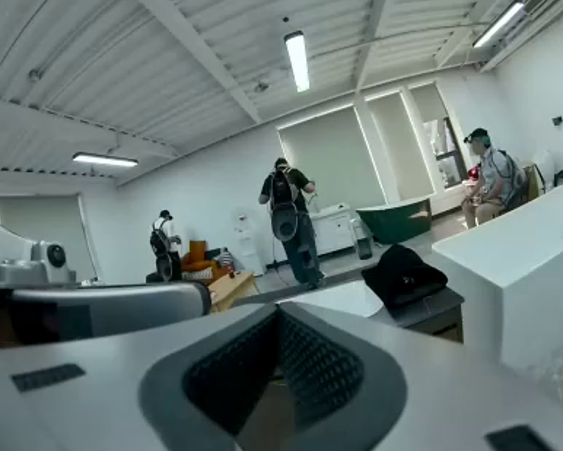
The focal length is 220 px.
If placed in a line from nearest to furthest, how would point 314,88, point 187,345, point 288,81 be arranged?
1. point 187,345
2. point 288,81
3. point 314,88

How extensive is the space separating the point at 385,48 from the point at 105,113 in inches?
165.08

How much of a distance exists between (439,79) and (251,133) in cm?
412.3

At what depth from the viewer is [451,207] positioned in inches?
145.56

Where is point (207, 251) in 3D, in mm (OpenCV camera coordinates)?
(-1492, 553, 4350)

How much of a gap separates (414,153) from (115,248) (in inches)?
265.33

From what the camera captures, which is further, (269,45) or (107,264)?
(107,264)

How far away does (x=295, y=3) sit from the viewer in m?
1.471

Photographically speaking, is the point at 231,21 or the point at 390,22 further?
the point at 390,22

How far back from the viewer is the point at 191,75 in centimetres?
212.9

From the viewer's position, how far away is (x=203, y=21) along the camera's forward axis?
55.25 inches

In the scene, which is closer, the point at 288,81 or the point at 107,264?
the point at 288,81

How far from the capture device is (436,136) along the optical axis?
12.023 feet

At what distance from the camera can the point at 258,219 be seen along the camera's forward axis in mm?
4207

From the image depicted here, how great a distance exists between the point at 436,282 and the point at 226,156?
4.196 m

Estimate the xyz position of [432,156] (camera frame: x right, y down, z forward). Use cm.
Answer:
(300.6, -128.0, 368.6)

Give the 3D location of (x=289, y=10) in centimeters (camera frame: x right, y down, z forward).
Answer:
(8.4, -210.0, 155.4)

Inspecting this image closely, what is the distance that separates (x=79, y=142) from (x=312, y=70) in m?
3.786

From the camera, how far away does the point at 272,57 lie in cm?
227.0

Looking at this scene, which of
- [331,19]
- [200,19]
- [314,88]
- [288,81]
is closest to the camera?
[200,19]

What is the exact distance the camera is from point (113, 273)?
13.689ft

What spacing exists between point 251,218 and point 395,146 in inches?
124.27

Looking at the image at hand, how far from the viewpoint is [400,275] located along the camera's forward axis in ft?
2.008
